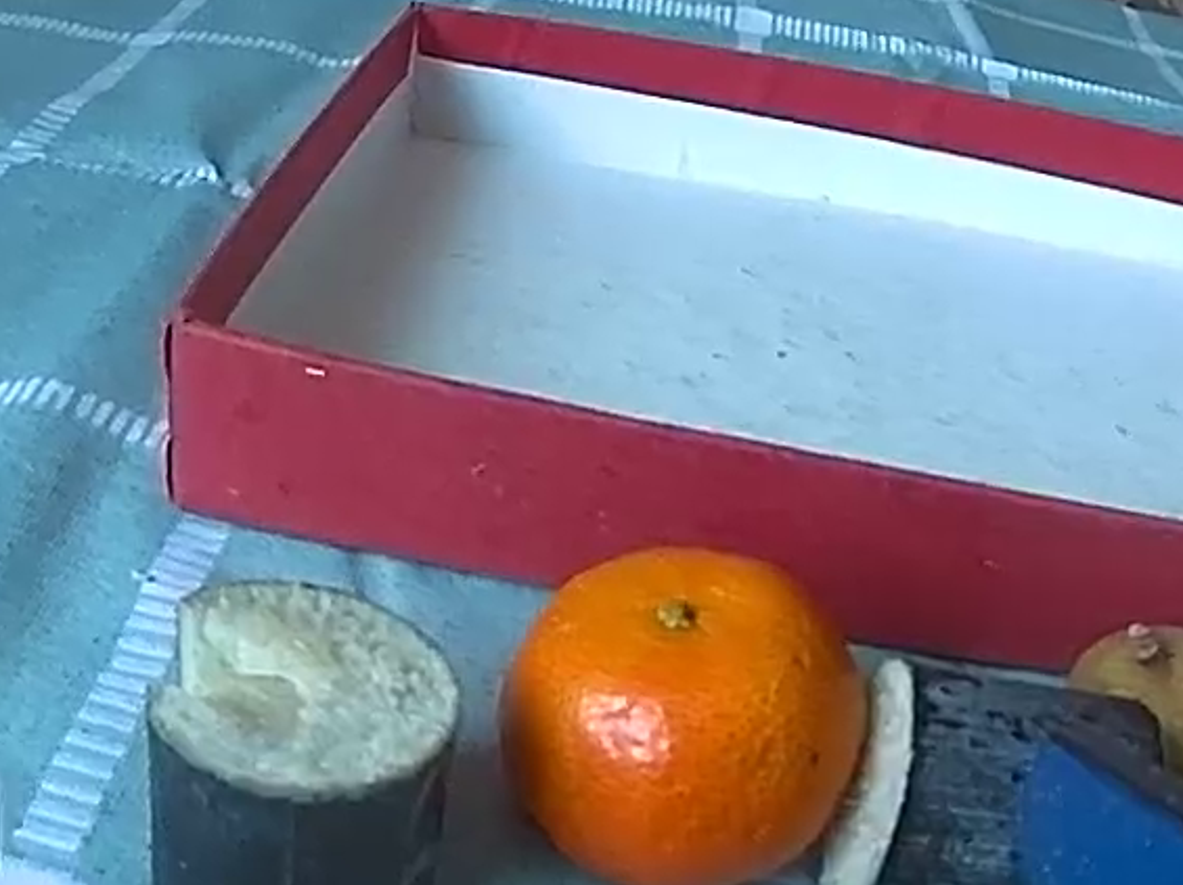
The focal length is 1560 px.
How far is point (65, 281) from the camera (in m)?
0.309
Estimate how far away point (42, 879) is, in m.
0.173
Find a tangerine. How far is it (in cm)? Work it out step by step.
Location: (681, 701)
Edges: (601, 877), (760, 561)
Span in the image = sqrt((760 - 601)**2 + (877 - 561)**2) = 354 px
Physical span ~ 4.3 cm
Distance from the camera = focal length * physical span / span in the image = 1560 * 4.3 / 354 = 18.9 cm
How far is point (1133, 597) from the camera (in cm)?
21.8
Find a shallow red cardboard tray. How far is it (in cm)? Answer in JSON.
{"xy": [507, 210], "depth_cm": 36.1}
